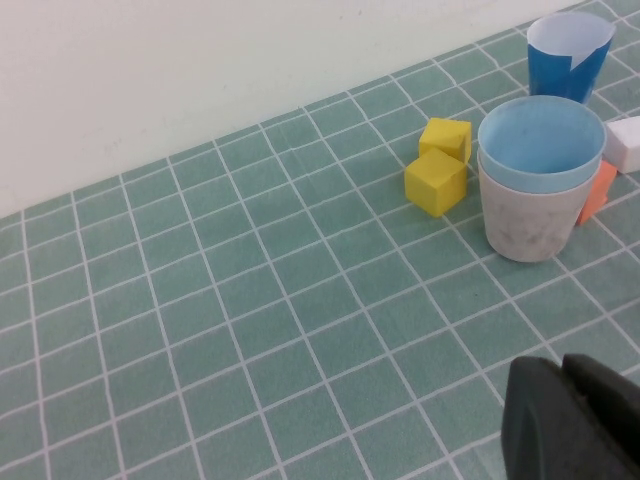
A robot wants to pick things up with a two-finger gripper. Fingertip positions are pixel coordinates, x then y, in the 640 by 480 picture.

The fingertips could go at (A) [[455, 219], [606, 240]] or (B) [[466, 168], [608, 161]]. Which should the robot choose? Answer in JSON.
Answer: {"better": "B", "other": "misses"}

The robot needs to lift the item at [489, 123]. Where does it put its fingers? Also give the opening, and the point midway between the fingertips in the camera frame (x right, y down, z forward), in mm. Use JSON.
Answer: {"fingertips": [[466, 161], [610, 171]], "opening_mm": 90, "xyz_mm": [143, -53, 407]}

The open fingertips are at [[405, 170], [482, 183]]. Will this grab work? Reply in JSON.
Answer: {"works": false, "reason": "blocked"}

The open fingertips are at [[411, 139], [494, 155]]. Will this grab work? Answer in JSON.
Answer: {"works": true}

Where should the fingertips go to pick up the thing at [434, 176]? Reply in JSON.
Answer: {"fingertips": [[388, 189], [486, 161]]}

